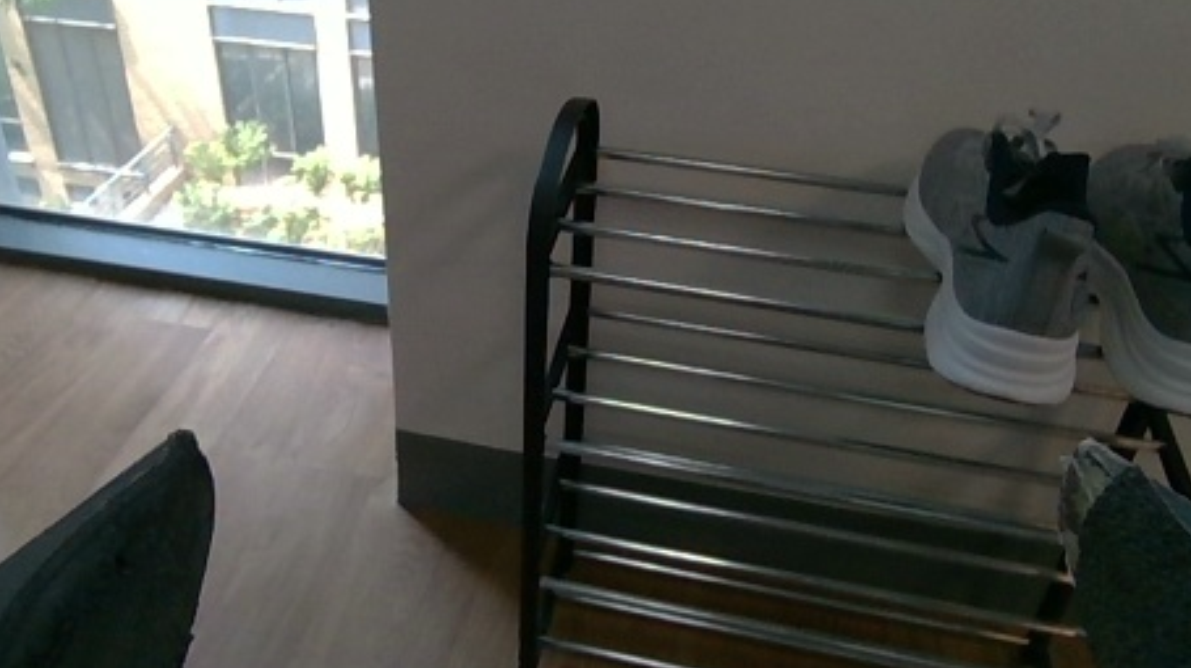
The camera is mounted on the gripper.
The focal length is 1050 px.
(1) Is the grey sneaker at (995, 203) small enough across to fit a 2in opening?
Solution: No
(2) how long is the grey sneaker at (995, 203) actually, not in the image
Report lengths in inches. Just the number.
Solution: 6.1
